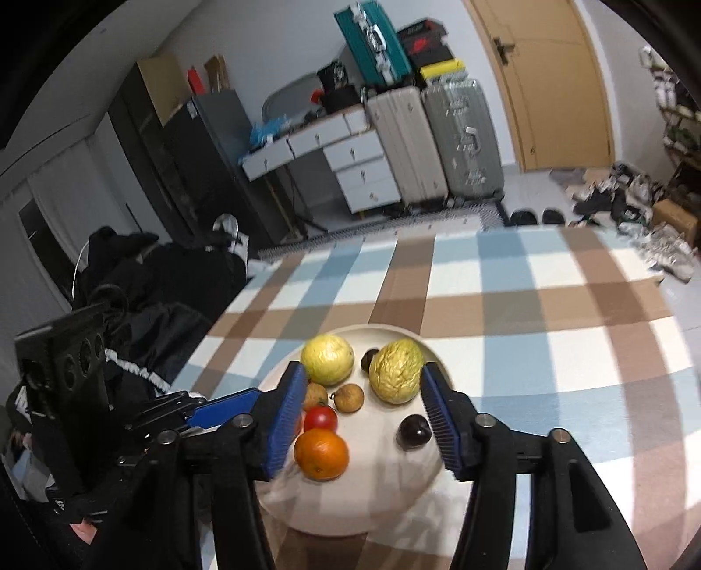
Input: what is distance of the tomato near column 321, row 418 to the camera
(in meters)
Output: 0.202 m
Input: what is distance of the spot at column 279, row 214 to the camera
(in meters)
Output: 2.053 m
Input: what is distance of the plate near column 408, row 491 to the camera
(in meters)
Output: 0.153 m
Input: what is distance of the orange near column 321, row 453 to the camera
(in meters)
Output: 0.167 m
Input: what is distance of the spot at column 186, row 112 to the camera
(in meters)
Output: 1.268 m
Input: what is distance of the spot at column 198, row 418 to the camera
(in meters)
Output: 0.144 m
